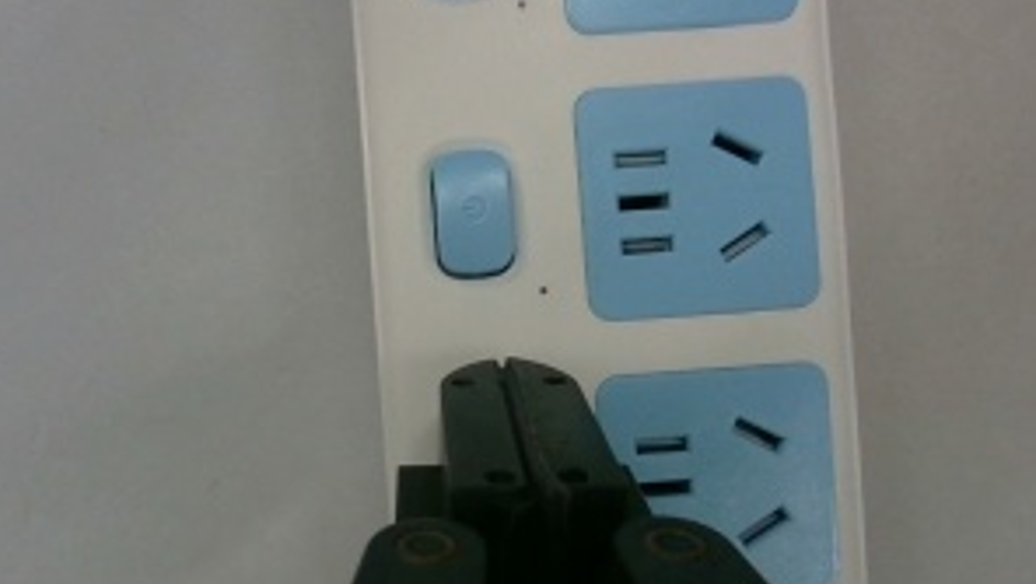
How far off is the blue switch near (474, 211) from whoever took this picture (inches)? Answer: 4.4 inches
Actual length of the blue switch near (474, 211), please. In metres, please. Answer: 0.018 metres
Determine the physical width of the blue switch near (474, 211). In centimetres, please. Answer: 1.1 centimetres
